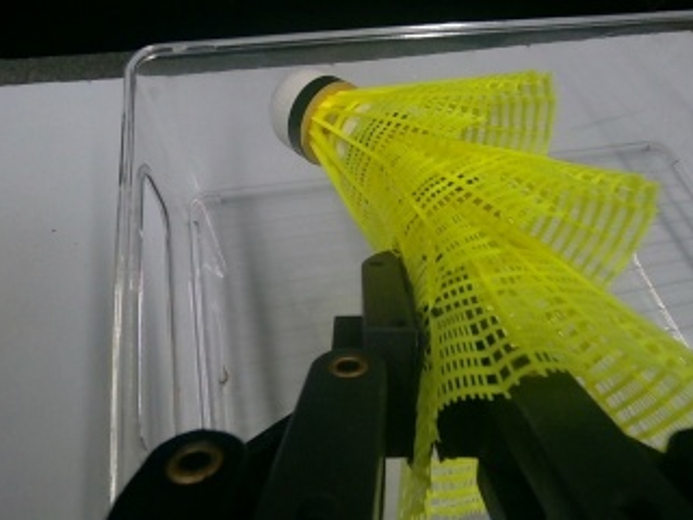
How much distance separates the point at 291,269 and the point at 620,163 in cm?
18.3

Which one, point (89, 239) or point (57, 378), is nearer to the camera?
point (57, 378)

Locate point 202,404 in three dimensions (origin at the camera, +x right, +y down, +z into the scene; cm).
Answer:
(-5.2, 5.2, 17.3)

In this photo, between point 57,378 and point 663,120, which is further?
point 663,120

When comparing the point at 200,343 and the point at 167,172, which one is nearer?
the point at 200,343

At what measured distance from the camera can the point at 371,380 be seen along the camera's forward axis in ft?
0.220

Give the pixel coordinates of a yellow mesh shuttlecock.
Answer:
[497,217]

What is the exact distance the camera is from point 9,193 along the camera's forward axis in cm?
20.9

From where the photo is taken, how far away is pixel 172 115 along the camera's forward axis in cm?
23.6

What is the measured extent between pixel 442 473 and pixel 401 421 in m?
0.012

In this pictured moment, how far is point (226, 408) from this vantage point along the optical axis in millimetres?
172

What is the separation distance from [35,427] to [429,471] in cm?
15.1

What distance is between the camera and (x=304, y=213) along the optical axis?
0.214 metres

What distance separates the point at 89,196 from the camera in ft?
0.694

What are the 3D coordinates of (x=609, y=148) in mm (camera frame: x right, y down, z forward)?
(143, -61, 248)

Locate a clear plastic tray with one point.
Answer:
(161, 217)

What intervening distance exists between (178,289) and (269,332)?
0.042m

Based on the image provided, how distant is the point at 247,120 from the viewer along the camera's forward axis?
23.8cm

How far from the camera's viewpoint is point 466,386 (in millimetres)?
70
